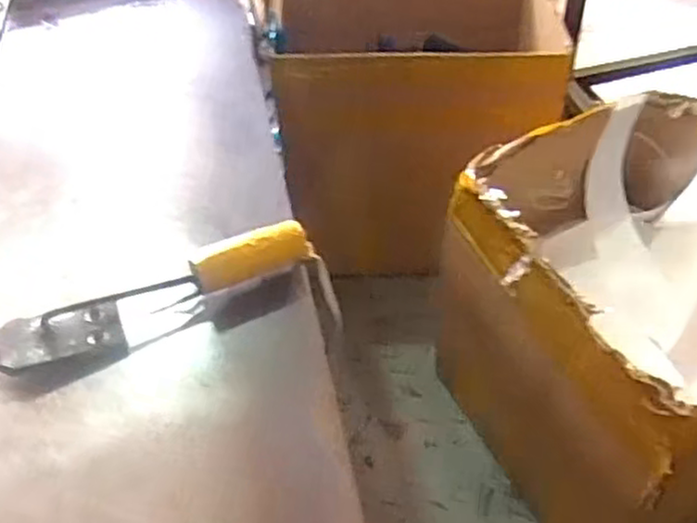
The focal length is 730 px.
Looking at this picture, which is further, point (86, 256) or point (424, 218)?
point (424, 218)

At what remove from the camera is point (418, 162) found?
57.72 inches

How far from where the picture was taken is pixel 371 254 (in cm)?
165.6

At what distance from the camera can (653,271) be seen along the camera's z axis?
1191 millimetres

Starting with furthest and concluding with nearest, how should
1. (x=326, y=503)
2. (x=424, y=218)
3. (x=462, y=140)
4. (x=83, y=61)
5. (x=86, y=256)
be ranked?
(x=424, y=218) > (x=462, y=140) > (x=83, y=61) > (x=86, y=256) > (x=326, y=503)

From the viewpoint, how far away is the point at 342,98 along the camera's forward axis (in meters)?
1.33

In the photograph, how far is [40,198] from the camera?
29.68 inches

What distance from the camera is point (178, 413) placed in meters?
0.58

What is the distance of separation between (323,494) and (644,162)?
0.94 metres

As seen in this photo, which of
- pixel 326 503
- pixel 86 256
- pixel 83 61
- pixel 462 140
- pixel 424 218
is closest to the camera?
pixel 326 503

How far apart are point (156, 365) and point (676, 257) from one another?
91.9cm

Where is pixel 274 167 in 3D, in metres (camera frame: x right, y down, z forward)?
(-0.073, -0.097, 0.765)

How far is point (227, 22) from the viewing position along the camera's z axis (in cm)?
98.4

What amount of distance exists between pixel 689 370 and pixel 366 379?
0.63 metres

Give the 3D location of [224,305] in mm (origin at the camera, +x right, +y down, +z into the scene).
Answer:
(-105, 38, 643)

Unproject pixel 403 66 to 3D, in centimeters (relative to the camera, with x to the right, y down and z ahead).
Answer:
(10.0, -33.9, 127.3)

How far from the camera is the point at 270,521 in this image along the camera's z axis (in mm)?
535

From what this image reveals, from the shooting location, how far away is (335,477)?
559 millimetres

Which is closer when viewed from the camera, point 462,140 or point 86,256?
point 86,256

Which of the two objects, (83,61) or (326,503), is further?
(83,61)

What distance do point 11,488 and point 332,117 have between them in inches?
37.43

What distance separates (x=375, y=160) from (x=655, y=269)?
57.0cm

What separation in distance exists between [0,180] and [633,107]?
0.95 m
